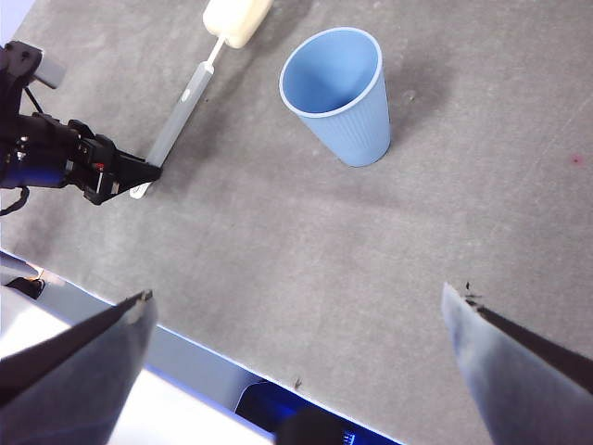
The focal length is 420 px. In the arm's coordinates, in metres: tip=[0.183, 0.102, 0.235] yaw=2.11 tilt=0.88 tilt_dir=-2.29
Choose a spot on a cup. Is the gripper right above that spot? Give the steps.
Cup: at (338, 93)
Where the gripper would land: (402, 376)
Gap right in the picture ≈ -0.030 m
Gap up in the picture ≈ 0.249 m
Picture right, in the arm's axes = (cos(yaw), sin(yaw)) = (cos(2.11), sin(2.11)) = (-0.513, 0.858)
Picture up, in the arm's axes = (-sin(yaw), cos(yaw)) = (-0.858, -0.513)
Move = gap right × picture right + gap up × picture up = -0.030 × (-0.513, 0.858) + 0.249 × (-0.858, -0.513) = (-0.198, -0.153) m
Goal = tip + move = (0.183, 0.102) + (-0.198, -0.153) = (-0.015, -0.051) m
Length of the move = √((-0.198)² + (-0.153)²) = 0.250 m
Lined up (within 0.02 m)? 0.250 ≥ 0.02, so no
